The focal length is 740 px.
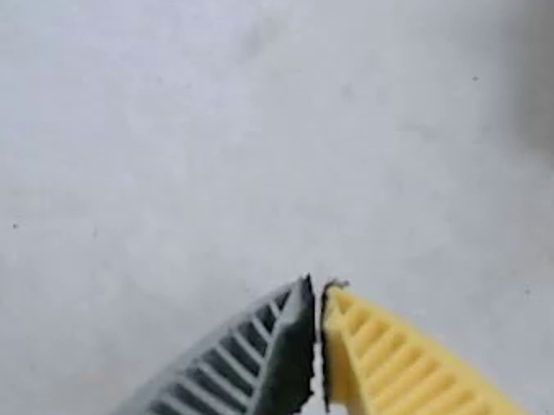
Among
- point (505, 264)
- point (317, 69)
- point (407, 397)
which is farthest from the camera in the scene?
point (317, 69)

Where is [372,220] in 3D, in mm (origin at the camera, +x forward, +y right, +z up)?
(212, 28, -4)

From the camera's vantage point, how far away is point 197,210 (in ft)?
0.748

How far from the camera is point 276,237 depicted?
21.6 cm

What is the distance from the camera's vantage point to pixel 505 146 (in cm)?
21.4

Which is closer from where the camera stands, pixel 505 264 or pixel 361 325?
pixel 361 325

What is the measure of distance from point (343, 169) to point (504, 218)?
51 mm

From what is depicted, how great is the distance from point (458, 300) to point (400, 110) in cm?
6.8

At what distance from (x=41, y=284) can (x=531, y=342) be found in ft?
0.458

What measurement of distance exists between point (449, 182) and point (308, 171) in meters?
0.043

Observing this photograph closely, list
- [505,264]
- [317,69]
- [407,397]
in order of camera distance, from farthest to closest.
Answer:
1. [317,69]
2. [505,264]
3. [407,397]

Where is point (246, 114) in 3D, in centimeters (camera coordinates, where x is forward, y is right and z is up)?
(24.4, -1.0, 3.1)

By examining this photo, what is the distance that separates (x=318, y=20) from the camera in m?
0.260

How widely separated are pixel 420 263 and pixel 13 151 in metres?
0.142

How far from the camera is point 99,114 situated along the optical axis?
10.20 inches

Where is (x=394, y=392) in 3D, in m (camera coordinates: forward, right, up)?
(0.103, 0.016, -0.026)

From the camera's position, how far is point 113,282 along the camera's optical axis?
221 mm

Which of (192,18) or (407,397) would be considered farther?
(192,18)

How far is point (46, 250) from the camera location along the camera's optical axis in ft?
0.765

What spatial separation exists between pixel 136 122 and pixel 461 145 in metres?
0.108

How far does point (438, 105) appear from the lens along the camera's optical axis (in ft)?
0.749

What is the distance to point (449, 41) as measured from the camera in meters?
0.241

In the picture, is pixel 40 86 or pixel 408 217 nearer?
pixel 408 217
